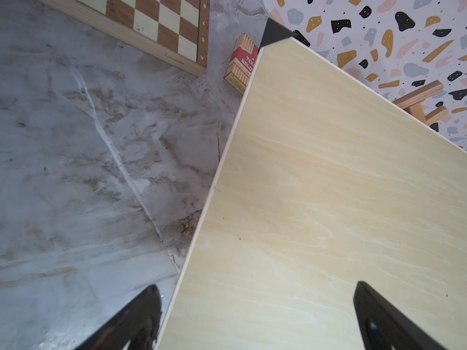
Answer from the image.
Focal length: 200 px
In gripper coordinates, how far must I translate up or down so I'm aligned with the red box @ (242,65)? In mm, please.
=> The up/down move of the end effector in its own frame that lines it up with the red box @ (242,65) is 104 millimetres up.
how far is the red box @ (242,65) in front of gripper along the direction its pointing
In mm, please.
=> The approach depth from the fingertips to the red box @ (242,65) is about 334 millimetres.
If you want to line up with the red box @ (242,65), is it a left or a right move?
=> With the gripper as reference, the red box @ (242,65) sits to the left.
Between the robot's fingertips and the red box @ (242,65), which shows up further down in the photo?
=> The robot's fingertips are further down in the photo.
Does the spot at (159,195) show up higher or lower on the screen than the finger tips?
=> The spot at (159,195) is higher in the photo.
